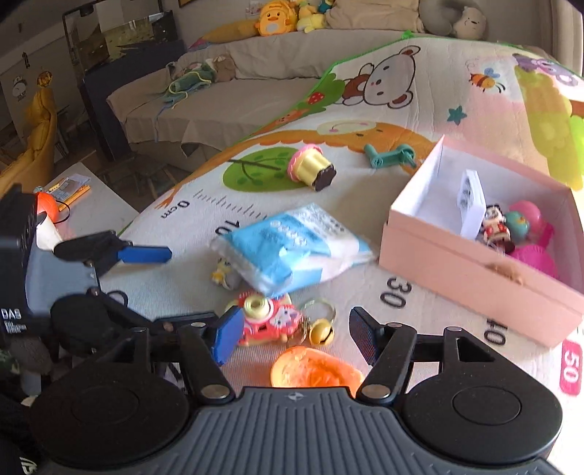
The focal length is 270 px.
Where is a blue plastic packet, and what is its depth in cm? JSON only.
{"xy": [292, 245], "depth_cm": 21.3}
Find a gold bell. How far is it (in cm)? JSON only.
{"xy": [321, 334], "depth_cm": 19.0}
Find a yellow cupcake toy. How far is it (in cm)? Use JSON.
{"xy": [310, 172], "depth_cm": 32.4}
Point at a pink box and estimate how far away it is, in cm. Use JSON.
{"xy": [475, 270], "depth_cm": 17.3}
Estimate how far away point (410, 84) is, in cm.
52.5
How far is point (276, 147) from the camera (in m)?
0.458
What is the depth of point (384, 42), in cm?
88.6
